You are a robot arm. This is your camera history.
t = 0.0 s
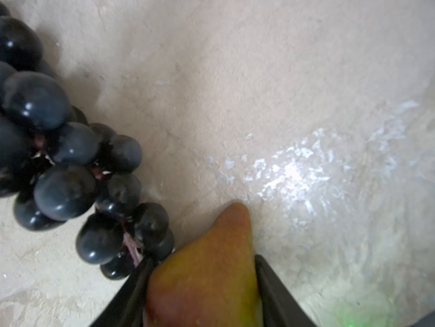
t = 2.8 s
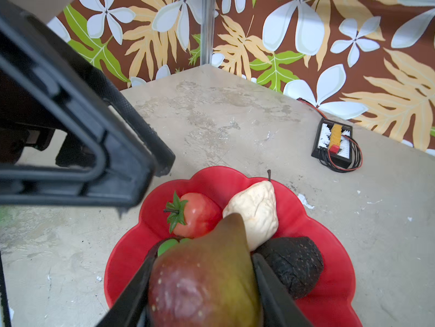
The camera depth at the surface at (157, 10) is 56 centimetres.
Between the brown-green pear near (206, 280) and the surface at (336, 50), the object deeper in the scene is the surface at (336, 50).
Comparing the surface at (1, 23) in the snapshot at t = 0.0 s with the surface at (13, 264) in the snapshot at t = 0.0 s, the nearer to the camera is the surface at (1, 23) in the snapshot at t = 0.0 s.
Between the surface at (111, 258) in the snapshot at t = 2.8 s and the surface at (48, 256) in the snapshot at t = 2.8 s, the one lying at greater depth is the surface at (48, 256) in the snapshot at t = 2.8 s.
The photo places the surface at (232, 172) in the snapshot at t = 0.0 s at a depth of 10 centimetres.
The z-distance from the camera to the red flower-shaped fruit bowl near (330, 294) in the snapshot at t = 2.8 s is 20 centimetres.
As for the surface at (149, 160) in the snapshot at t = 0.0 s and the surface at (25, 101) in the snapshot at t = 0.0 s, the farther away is the surface at (149, 160) in the snapshot at t = 0.0 s.
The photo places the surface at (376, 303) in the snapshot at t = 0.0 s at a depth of 10 centimetres.
